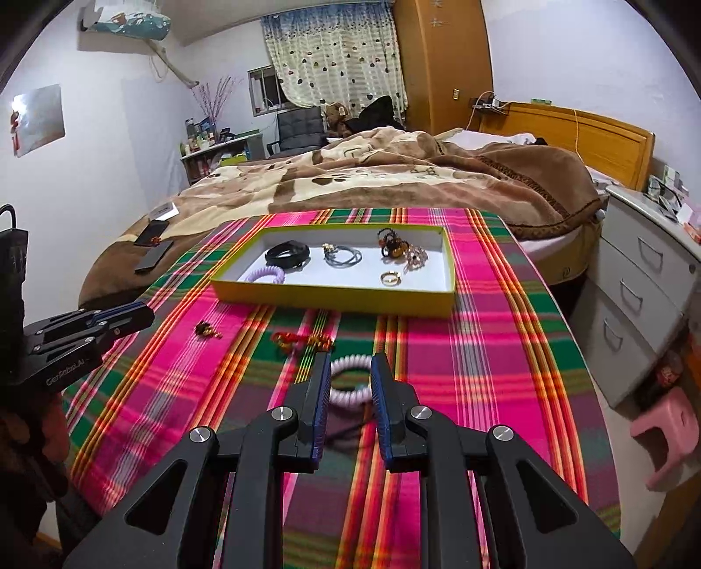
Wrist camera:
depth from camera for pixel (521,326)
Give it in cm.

23.2 cm.

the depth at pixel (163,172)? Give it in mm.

1749 mm.

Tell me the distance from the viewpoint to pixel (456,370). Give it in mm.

207 mm.

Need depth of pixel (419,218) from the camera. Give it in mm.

453 mm.

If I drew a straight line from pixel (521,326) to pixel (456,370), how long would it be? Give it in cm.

9.3 cm.

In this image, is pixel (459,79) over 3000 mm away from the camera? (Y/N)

N.

